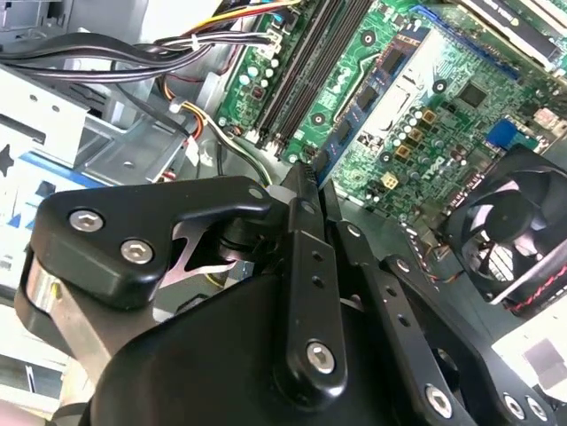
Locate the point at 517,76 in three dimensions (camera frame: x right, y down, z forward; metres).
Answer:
(0.195, -0.111, 0.288)

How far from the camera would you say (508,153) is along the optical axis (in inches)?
10.59

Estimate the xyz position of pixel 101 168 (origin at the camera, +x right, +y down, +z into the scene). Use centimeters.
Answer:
(-9.8, -2.3, 18.8)

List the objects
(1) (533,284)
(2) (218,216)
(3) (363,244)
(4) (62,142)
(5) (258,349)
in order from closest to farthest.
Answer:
1. (5) (258,349)
2. (2) (218,216)
3. (3) (363,244)
4. (4) (62,142)
5. (1) (533,284)

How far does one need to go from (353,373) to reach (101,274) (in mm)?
56

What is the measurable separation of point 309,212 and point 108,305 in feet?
0.24

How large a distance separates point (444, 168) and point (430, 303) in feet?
0.85

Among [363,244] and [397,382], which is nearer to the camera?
[397,382]

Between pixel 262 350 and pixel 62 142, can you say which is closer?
pixel 262 350

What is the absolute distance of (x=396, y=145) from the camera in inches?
12.43

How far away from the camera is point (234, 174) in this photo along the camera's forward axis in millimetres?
349

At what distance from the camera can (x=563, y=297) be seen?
209 millimetres

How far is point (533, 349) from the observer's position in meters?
0.23

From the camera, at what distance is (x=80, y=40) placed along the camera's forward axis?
0.19 m

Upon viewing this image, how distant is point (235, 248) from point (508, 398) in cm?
8.2

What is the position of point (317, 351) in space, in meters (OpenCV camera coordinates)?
(0.007, 0.027, 0.067)

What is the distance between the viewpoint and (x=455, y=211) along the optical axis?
11.69 inches

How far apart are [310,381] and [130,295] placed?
0.04m

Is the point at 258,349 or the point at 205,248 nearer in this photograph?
the point at 258,349

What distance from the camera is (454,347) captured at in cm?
9.8

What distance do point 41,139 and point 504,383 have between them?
0.21 m

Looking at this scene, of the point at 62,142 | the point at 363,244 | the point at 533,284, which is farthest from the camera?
the point at 533,284

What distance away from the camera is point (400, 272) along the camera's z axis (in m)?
0.12
